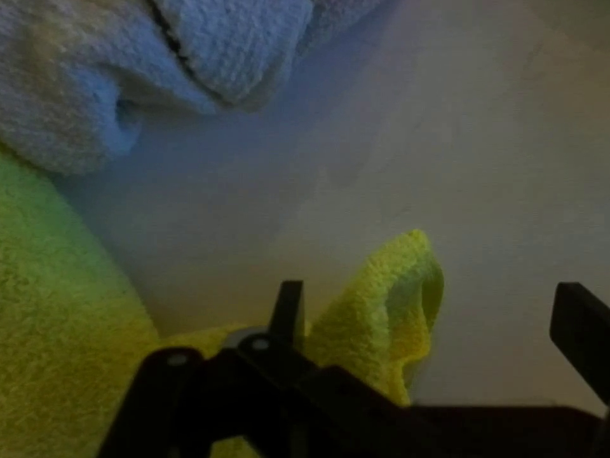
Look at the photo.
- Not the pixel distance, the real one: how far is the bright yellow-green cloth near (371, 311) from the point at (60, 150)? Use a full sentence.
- The point at (60, 150) lies at a distance from the bright yellow-green cloth near (371, 311) of about 0.117 m.
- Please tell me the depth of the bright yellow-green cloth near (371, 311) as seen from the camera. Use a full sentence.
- Measured from the camera, the bright yellow-green cloth near (371, 311) is 0.145 m away.
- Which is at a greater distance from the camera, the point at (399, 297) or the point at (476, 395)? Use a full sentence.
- Given the point at (399, 297) and the point at (476, 395), the farther one from the lens is the point at (476, 395).
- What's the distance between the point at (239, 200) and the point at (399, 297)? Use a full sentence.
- The direct distance between the point at (239, 200) and the point at (399, 297) works out to 0.078 m.
